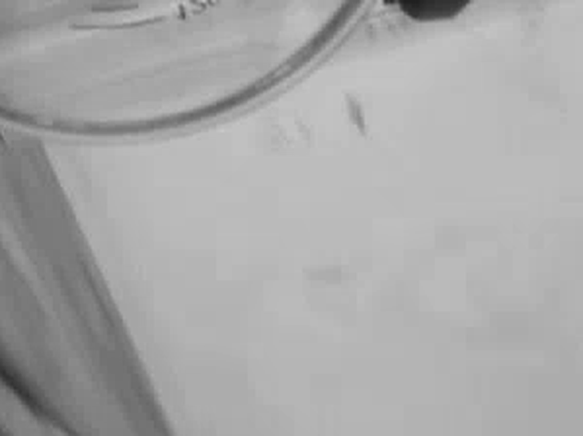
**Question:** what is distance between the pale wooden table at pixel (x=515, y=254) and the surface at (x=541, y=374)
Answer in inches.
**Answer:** 2.6 inches

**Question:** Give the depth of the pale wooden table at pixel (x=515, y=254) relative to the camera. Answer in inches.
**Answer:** 15.9 inches

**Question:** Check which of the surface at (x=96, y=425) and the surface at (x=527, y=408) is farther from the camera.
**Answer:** The surface at (x=527, y=408)

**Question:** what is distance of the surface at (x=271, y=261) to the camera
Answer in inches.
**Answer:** 15.5 inches

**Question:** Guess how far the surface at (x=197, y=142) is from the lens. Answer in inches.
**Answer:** 14.0 inches

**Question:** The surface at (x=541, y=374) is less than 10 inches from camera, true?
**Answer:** No

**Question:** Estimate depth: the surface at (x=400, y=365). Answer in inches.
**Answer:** 17.2 inches

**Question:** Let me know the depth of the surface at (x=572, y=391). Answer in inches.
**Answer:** 18.0 inches

